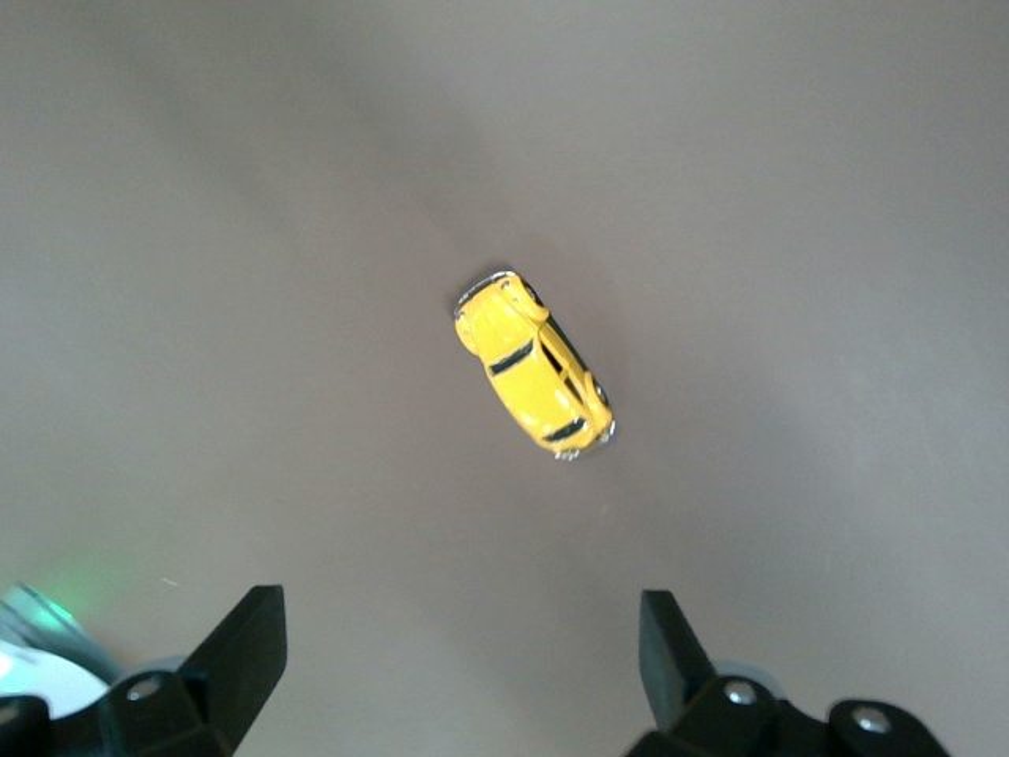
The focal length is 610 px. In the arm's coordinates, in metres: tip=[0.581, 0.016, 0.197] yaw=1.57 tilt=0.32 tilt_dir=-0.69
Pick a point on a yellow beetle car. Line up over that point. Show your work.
Yellow beetle car: pixel (541, 379)
Going straight down, the gripper lands at: (549, 384)
Gap right in the image ≈ -0.004 m
Gap up in the image ≈ 0.003 m
Image right, in the arm's axes = (cos(yaw), sin(yaw)) = (cos(1.57), sin(1.57)) = (0.001, 1.000)
Image up, in the arm's axes = (-sin(yaw), cos(yaw)) = (-1.000, 0.001)
Move = gap right × image right + gap up × image up = -0.004 × (0.001, 1.000) + 0.003 × (-1.000, 0.001) = (-0.003, -0.004) m
New position = tip + move = (0.581, 0.016) + (-0.003, -0.004) = (0.578, 0.012) m
Distance to move = √((-0.003)² + (-0.004)²) = 0.005 m
Already lined up (within 0.02 m)? 0.005 < 0.02, so yes
